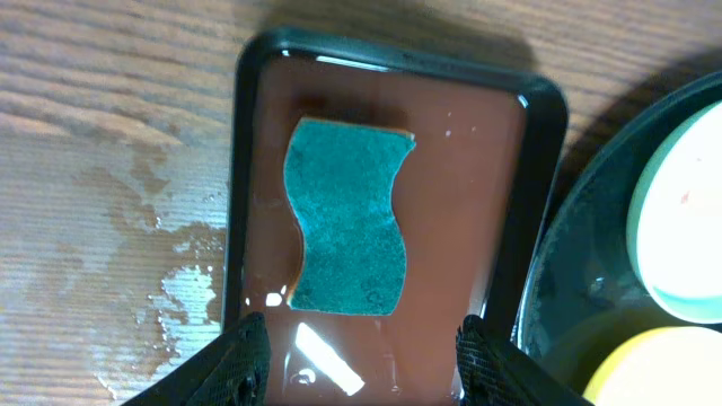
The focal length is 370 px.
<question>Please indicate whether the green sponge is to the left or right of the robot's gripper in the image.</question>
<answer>Left.</answer>
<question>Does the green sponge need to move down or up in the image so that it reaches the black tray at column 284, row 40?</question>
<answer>Up.</answer>
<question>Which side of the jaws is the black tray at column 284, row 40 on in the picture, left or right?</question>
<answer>Left.</answer>
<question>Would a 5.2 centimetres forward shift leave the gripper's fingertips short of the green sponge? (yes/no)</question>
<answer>Yes.</answer>
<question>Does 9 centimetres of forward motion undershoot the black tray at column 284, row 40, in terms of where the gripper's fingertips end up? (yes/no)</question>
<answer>Yes.</answer>
